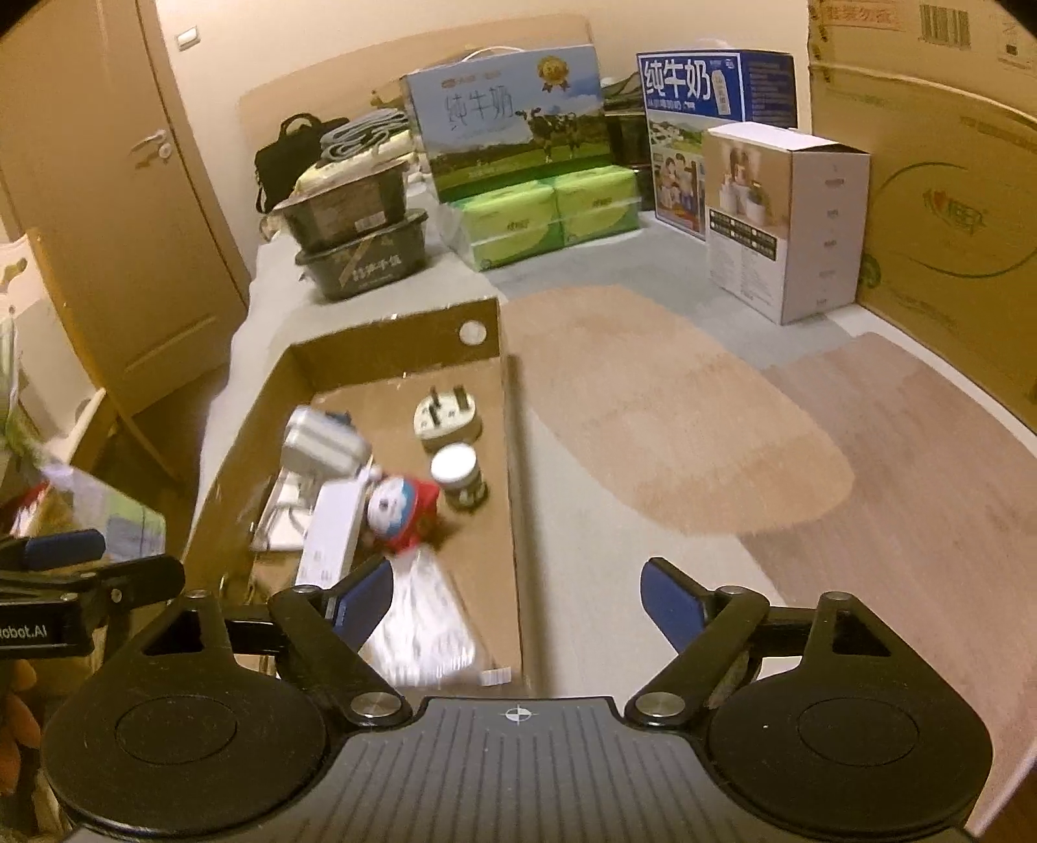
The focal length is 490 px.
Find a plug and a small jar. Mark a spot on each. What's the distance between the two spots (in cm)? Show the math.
Plug: at (444, 419), depth ~ 37.0 cm
Small jar: at (455, 463), depth ~ 31.6 cm
Gap in the image plane ~ 3.5 cm
Depth gap = 37.0 - 31.6 = 5.4 cm
Total distance = sqrt(gap in the image plane**2 + depth gap**2) = sqrt(3.5**2 + 5.4**2) = 6.4 cm
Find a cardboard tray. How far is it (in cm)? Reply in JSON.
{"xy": [372, 370], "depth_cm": 45.7}
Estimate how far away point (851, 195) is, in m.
0.35
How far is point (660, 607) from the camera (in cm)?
11.3
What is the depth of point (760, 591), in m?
0.24
